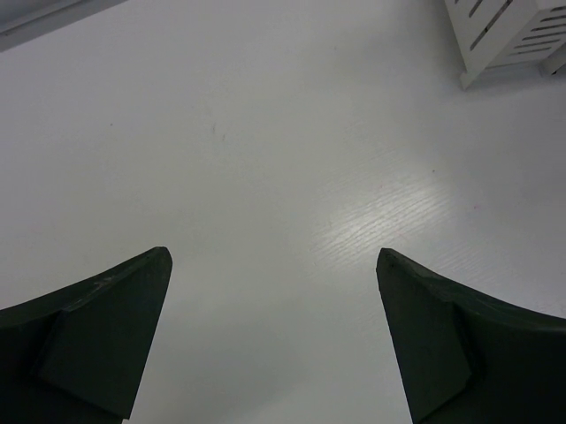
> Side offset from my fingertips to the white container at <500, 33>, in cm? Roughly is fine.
Right: 22 centimeters
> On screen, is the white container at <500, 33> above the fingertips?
Yes
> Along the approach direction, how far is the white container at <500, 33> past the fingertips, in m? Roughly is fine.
Approximately 0.27 meters
